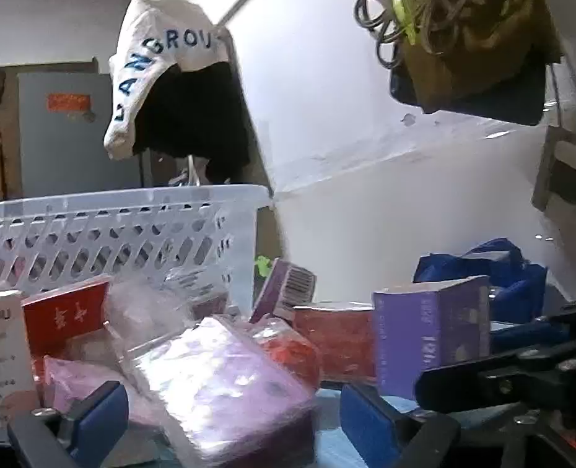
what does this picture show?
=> it shows a close-up of colorful boxes and wrapped packs near a white slotted basket, with dark gripper parts at the edge of the view.
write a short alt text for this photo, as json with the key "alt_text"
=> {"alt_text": "a gripper's view of assorted packaged items beside a white slotted plastic basket"}
If I'm looking through this camera, how far away is the red box near (65, 316)? Give it in cm.
=> 21.4 cm
How far does pixel (85, 215) lie from the point of view of this shot? Give it in cm.
=> 31.9 cm
From where this photo was taken, how far away is the purple wrapped pack near (233, 395)? Give it in cm.
=> 13.3 cm
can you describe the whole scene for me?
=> a bunch of boxes and shiny wrapped packs in purple, red and pink sit close to the camera, with dark gripper parts poking in at the bottom and right. a white plastic basket with slotted sides stands behind them on the left. further back there's a pale wall, some hanging bags or cloth, and a bundle of blue material on the right.
I need to know which of pixel (142, 293) and the white slotted basket near (109, 241) is farther from the camera.
=> The white slotted basket near (109, 241)
